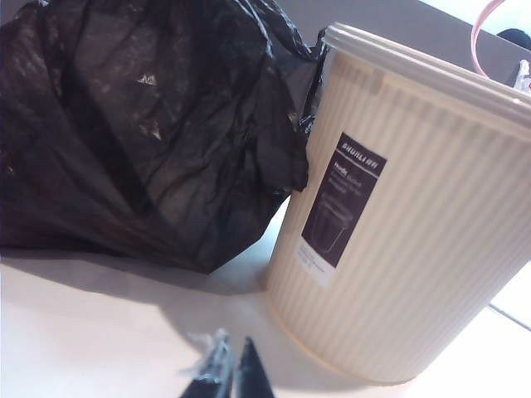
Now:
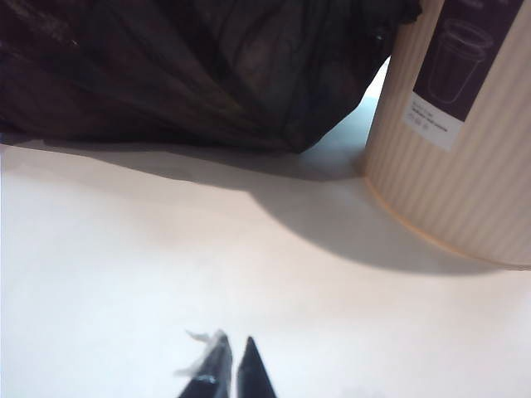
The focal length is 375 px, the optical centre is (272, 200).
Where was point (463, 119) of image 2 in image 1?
[334, 266]
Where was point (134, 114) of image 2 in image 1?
[57, 230]
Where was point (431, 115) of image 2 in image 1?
[313, 258]
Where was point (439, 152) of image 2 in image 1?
[319, 287]
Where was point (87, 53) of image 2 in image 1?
[21, 179]
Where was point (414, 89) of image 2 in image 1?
[302, 235]
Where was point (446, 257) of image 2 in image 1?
[325, 374]
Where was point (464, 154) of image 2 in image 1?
[336, 292]
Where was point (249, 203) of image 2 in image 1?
[157, 318]
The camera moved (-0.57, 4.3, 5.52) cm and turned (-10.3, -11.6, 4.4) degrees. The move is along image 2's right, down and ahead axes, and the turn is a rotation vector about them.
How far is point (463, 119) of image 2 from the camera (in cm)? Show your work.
In image 1: (334, 266)
Lens distortion: small
With the camera's turn undone = (334, 266) rotated by (10.3, 11.6, -4.4) degrees = (417, 191)
Parallax in y = 191 − 119 = 72 px
Pixels from centre = 191 − 200 = -9 px
Depth = (focal length × move down − pixels from centre × move ahead) / parallax = (375 × 4.3 − (-9) × 5.52) / 72 = (1612.5 − (-49.68)) / 72 = 1662.18 / 72 = 23.1 cm
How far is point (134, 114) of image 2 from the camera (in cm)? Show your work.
In image 1: (57, 230)
Lens distortion: small
With the camera's turn undone = (57, 230) rotated by (10.3, 11.6, -4.4) degrees = (149, 175)
Parallax in y = 175 − 114 = 61 px
Pixels from centre = 175 − 200 = -25 px
Depth = (focal length × move down − pixels from centre × move ahead) / parallax = (375 × 4.3 − (-25) × 5.52) / 61 = (1612.5 − (-138)) / 61 = 1750.5 / 61 = 28.7 cm
